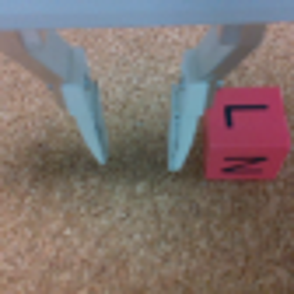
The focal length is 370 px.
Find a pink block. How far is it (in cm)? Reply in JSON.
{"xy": [246, 134], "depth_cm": 16.2}
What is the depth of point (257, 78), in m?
0.225
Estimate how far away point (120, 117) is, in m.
0.214
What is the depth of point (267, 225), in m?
0.176
